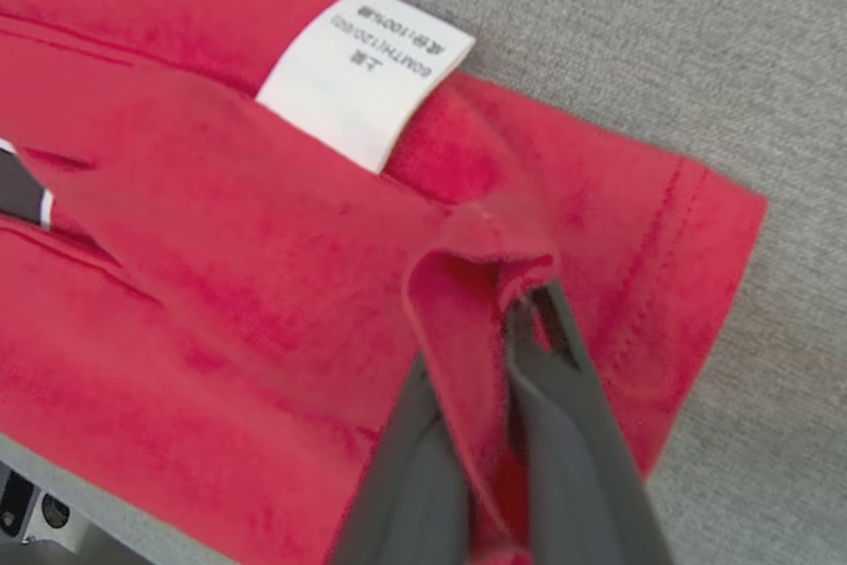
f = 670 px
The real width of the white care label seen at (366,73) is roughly 0.027 m.
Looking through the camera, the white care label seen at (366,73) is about 0.126 m away.
